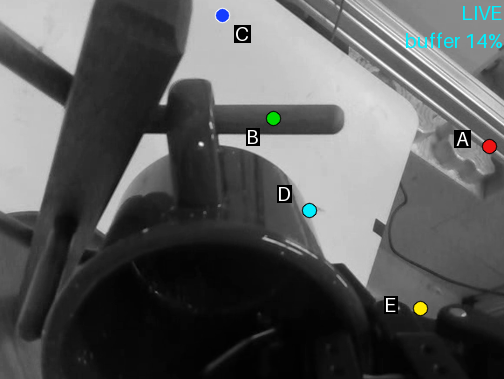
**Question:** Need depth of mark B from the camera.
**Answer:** 6.4 inches

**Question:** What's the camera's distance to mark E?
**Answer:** 50.2 inches

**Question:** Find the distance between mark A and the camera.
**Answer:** 36.1 inches

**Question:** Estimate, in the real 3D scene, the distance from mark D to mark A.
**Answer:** 20.7 inches

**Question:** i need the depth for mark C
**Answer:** 24.0 inches

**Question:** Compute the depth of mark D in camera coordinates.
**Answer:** 21.1 inches

